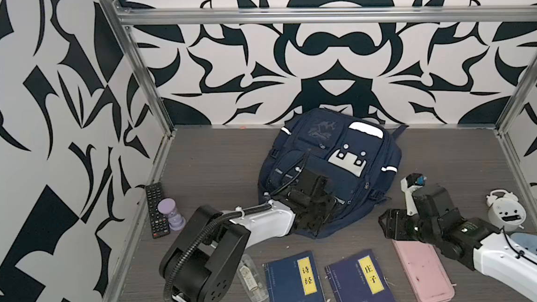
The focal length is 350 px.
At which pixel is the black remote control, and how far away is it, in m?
(154, 191), 1.040 m
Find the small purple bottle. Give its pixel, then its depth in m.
(168, 207), 0.922 m
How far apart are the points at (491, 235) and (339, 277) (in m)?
0.420
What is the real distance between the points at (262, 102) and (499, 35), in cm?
75.9
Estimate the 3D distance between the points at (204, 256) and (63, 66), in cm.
58.9
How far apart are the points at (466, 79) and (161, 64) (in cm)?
96.7
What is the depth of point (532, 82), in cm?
112.0
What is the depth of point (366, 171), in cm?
105.0
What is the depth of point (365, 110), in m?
1.250
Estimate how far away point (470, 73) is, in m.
1.137
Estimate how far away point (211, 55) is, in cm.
106.5
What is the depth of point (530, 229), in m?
1.003
